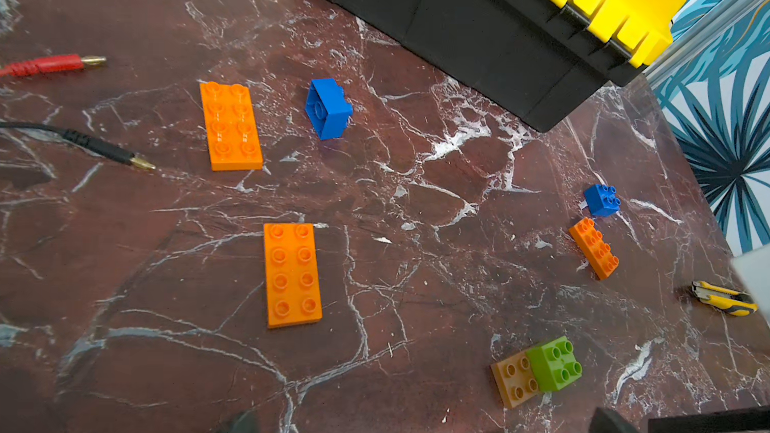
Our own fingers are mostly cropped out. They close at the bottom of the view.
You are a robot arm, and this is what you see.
According to the wrist camera, the small blue brick at 328,107 sits relative to the claw's center line at 2in up.
The off-center distance of the lime green brick at 555,366 from the gripper centerline is 4in right.
Taken left-right from the claw, the small blue brick at 328,107 is located 3in left.
